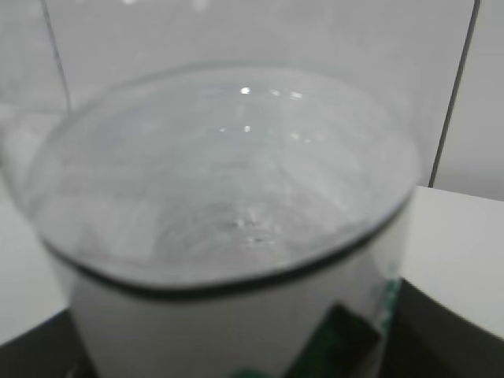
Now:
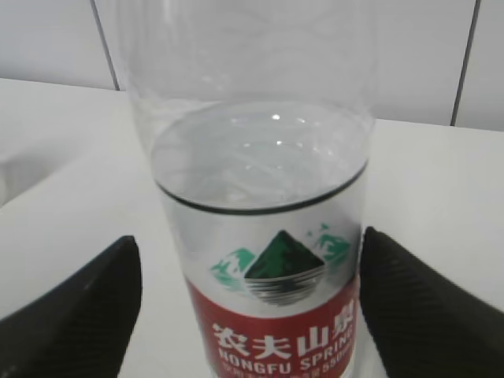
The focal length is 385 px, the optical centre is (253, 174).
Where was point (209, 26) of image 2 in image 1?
[168, 58]
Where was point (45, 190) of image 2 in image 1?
out of view
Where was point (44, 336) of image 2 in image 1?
on the gripper
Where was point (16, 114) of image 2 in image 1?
out of view
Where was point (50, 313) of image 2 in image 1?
on the gripper
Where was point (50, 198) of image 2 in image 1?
out of view
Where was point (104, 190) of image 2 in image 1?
[23, 245]
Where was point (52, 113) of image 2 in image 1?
out of view
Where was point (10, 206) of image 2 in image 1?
out of view
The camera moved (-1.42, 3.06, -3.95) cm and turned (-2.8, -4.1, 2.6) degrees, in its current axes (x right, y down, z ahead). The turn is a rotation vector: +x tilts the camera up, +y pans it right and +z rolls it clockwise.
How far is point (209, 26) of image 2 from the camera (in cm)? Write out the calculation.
Same point in image 1: (168, 58)
Lens distortion: small
Without the rotation = (168, 58) rotated by (2.8, 4.1, -2.6) degrees = (190, 42)
Parallax in x = 190 − 209 = -19 px
Pixels from centre = 190 − 253 = -63 px
Depth = (focal length × move right − pixels from centre × move ahead) ÷ parallax = (385 × (-1.42) − (-63) × (-3.95)) ÷ (-19) = (-546.7 − 248.85) ÷ (-19) = -795.55 ÷ (-19) = 41.9 cm
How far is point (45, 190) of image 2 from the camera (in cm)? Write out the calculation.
Same point in image 1: out of view, so can't triangulate
Estimated depth ≈ 34.3 cm
